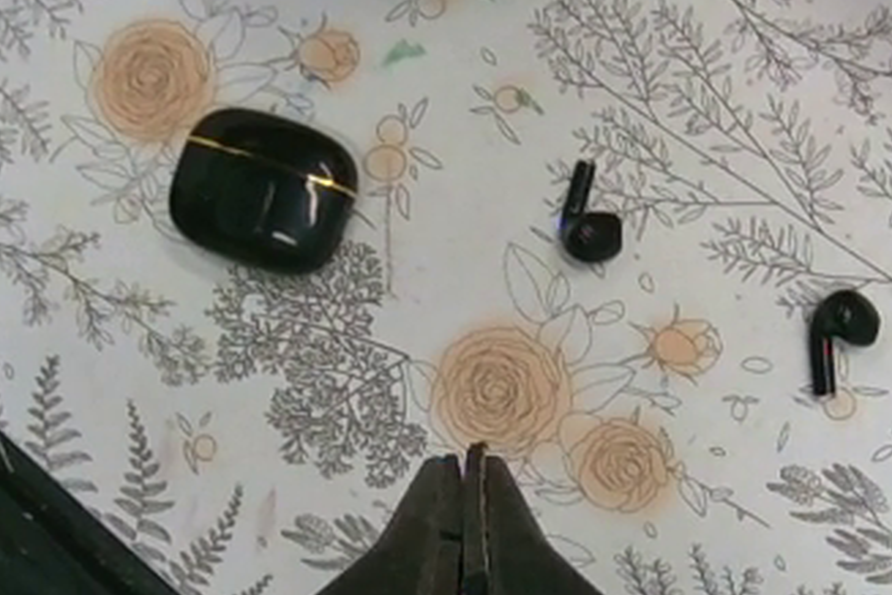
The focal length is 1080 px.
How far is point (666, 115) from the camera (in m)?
0.320
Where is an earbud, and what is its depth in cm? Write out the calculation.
Location: (846, 317)
Endpoints: (810, 367), (866, 299)
Apparent size = √((866 - 810)² + (367 - 299)²) = 88 px
Physical size ≈ 2.4 cm
Distance from the camera = focal length · physical size / apparent size = 1080 · 2.4 / 88 = 29.5 cm
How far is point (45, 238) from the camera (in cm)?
33.6
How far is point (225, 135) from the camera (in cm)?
31.0
